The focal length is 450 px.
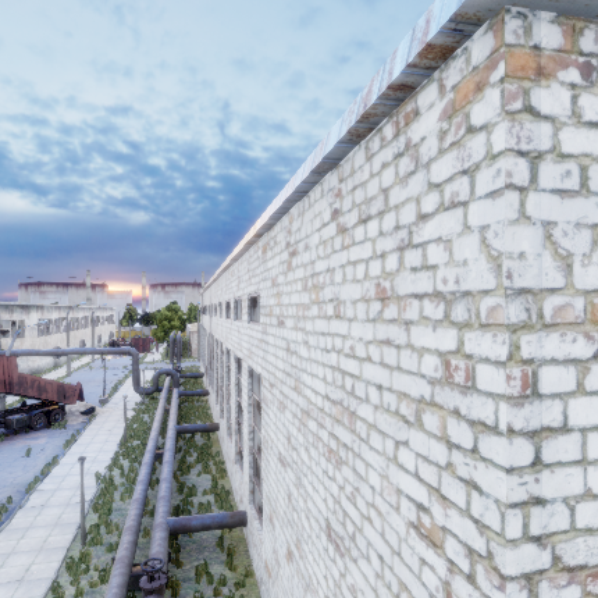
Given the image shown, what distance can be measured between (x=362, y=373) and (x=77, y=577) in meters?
14.3

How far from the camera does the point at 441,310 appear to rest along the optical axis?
3972 mm

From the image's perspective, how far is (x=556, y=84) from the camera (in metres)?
3.35

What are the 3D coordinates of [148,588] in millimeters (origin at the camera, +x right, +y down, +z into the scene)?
(-4028, 7745, 11401)

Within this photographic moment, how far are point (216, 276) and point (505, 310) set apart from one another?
24.9m

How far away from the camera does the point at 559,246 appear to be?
3.33m

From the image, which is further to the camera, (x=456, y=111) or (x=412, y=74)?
(x=412, y=74)

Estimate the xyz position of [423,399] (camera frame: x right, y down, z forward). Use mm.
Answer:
(1178, 969, 4252)

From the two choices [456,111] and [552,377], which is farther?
[456,111]

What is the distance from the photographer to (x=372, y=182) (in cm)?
543

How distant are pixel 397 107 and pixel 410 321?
7.42 feet

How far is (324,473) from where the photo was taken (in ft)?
23.6

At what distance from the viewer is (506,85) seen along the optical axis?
325 centimetres

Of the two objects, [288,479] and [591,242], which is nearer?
[591,242]

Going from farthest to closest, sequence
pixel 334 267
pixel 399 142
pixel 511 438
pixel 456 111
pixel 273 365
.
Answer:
pixel 273 365
pixel 334 267
pixel 399 142
pixel 456 111
pixel 511 438

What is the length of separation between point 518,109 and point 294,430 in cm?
743

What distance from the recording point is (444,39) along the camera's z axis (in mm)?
3636

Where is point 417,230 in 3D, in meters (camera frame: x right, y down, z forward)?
(1.14, -0.65, 4.38)

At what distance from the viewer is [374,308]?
17.5 ft

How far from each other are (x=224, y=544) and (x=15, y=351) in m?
33.2

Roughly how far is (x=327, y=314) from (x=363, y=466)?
2.39m

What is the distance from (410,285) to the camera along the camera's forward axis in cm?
450

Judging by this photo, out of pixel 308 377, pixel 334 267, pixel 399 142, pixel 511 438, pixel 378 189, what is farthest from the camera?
pixel 308 377
